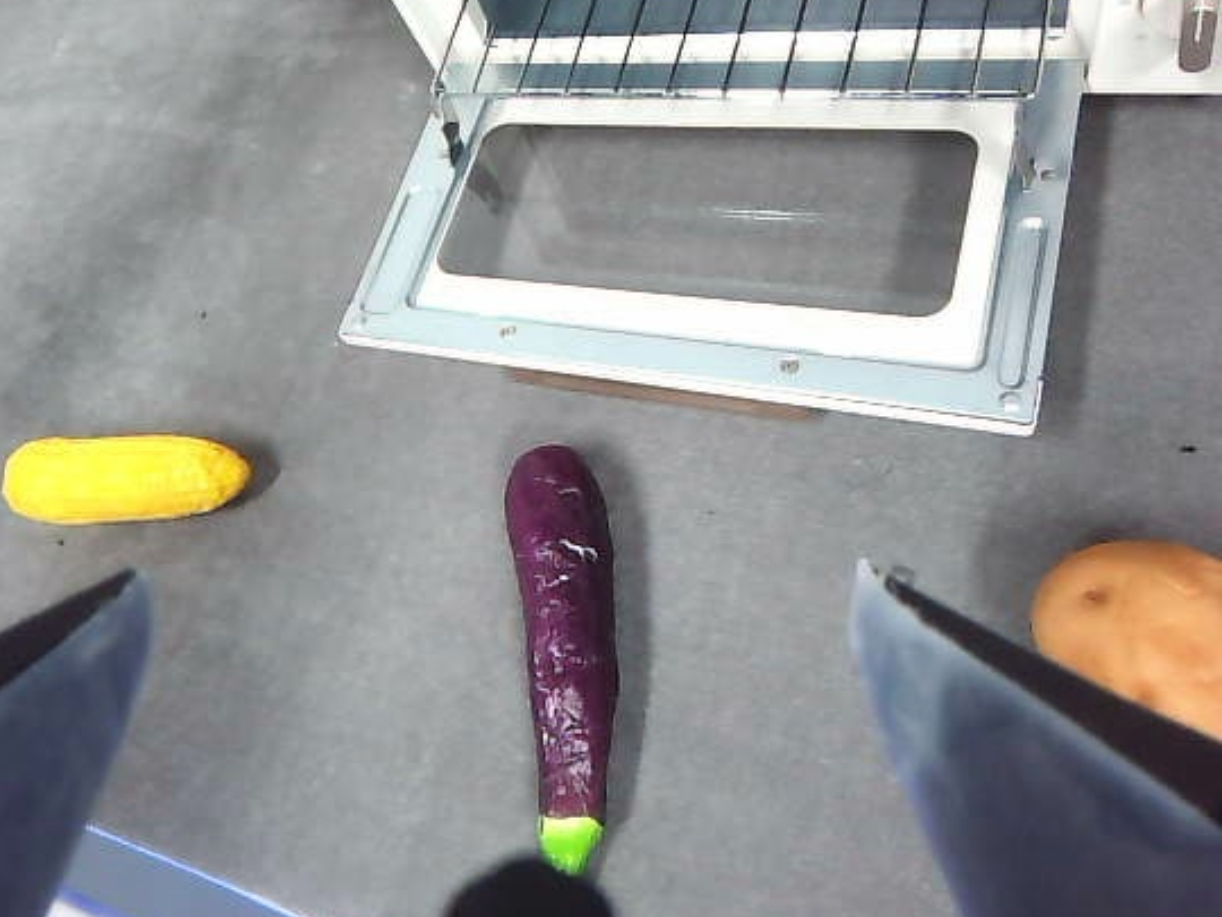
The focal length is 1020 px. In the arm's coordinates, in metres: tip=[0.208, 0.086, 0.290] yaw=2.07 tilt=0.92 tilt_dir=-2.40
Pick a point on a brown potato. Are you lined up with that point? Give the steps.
Brown potato: at (1132, 635)
Where the gripper would land if it went straight down: (743, 839)
Offset right in the picture ≈ 0.125 m
Offset up in the picture ≈ 0.046 m
Picture right, in the arm's axes = (cos(yaw), sin(yaw)) = (cos(2.07), sin(2.07)) = (-0.479, 0.878)
Picture up, in the arm's axes = (-sin(yaw), cos(yaw)) = (-0.878, -0.479)
Move = offset right * picture right + offset up * picture up = 0.125 * (-0.479, 0.878) + 0.046 * (-0.878, -0.479) = (-0.100, 0.088) m
Goal = tip + move = (0.208, 0.086) + (-0.100, 0.088) = (0.108, 0.174) m
Distance to move = sqrt((-0.100)^2 + 0.088^2) = 0.133 m
Lined up (within 0.02 m)? 0.133 >= 0.02, so no
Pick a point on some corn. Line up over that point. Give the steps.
Corn: at (125, 476)
Where the gripper would land if it went straight down: (743, 839)
Offset right in the picture ≈ -0.266 m
Offset up in the picture ≈ 0.160 m
Picture right, in the arm's axes = (cos(yaw), sin(yaw)) = (cos(2.07), sin(2.07)) = (-0.479, 0.878)
Picture up, in the arm's axes = (-sin(yaw), cos(yaw)) = (-0.878, -0.479)
Move = offset right * picture right + offset up * picture up = -0.266 * (-0.479, 0.878) + 0.160 * (-0.878, -0.479) = (-0.013, -0.310) m
Goal = tip + move = (0.208, 0.086) + (-0.013, -0.310) = (0.195, -0.224) m
Distance to move = sqrt((-0.013)^2 + (-0.310)^2) = 0.310 m
Already lined up (within 0.02 m)? 0.310 >= 0.02, so no
